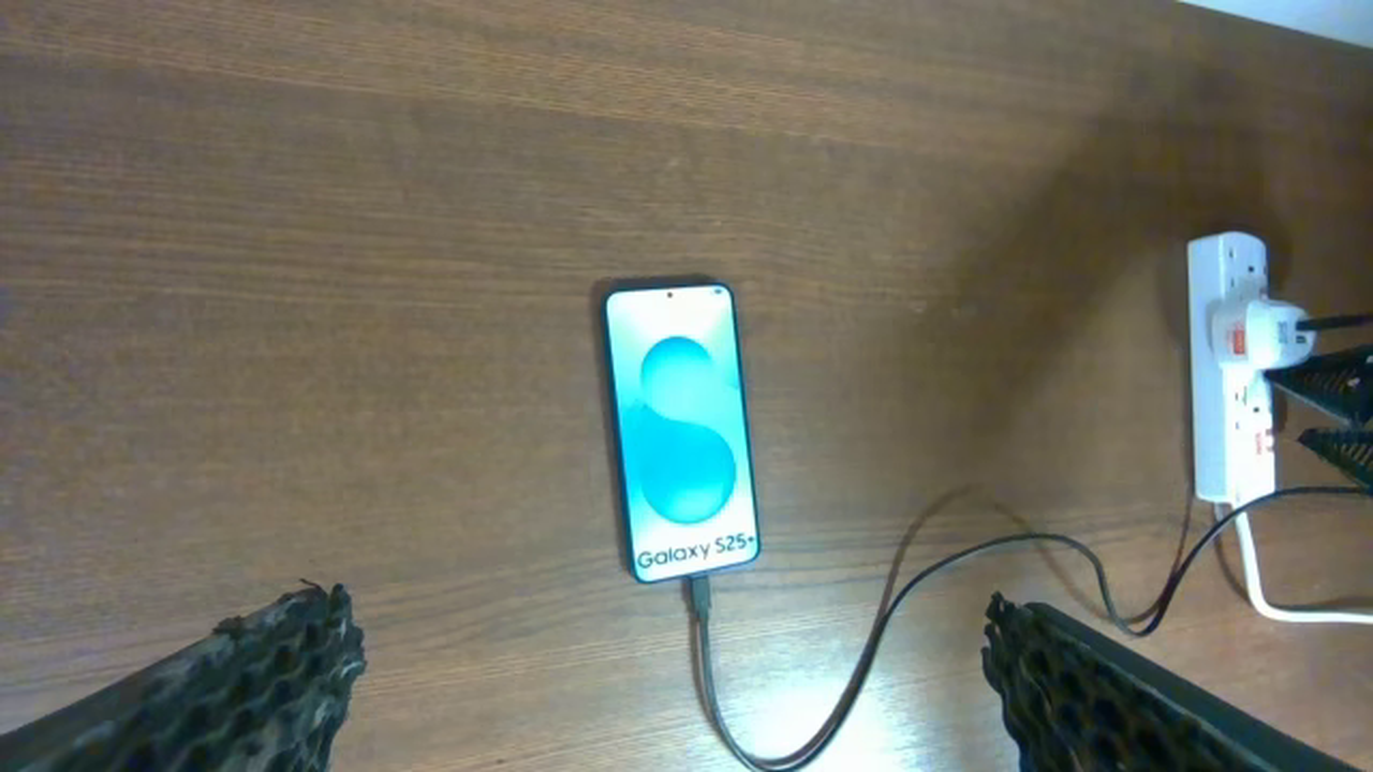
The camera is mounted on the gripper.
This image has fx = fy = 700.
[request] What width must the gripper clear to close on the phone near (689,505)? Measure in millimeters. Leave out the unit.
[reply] 74
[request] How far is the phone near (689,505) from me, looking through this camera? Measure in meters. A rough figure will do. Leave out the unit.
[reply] 0.38
